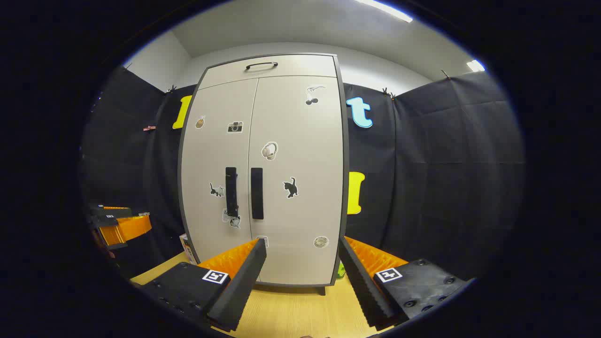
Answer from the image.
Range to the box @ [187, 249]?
42.1 cm
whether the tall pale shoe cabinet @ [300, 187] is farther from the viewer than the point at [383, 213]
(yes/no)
no
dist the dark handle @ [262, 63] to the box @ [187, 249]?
87.4 cm
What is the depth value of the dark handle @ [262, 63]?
37.9 cm
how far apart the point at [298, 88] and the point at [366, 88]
80.2 cm
